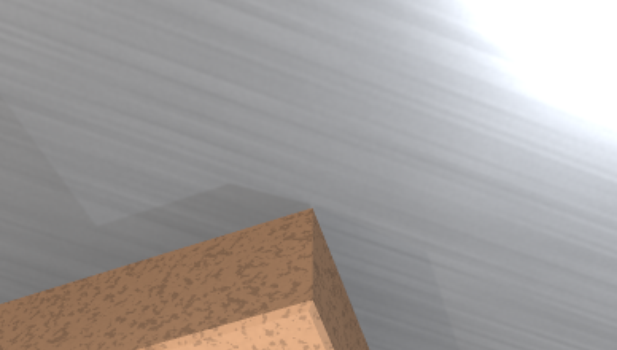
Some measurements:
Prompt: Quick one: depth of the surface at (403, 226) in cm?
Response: Roughly 12.0 centimetres from the viewpoint.

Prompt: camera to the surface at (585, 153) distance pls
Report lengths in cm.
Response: Approximately 11.5 centimetres.

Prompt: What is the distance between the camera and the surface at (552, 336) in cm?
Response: It's 12.9 centimetres away.

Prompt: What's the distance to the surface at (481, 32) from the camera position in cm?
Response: The surface at (481, 32) sits about 10.8 centimetres away.

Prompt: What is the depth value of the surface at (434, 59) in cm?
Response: Close to 10.9 centimetres.

